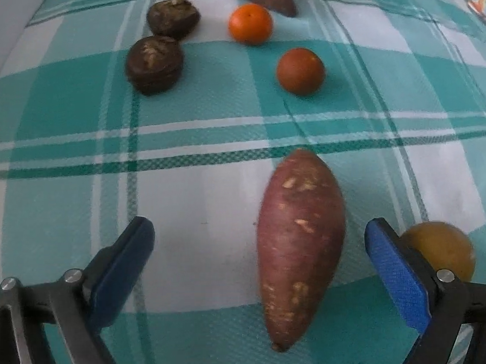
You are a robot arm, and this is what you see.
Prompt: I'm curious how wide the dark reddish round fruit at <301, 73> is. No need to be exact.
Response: 3cm.

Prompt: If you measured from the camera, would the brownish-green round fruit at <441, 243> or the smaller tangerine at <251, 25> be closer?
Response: The brownish-green round fruit.

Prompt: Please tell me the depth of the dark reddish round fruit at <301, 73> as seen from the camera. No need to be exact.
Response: 16cm.

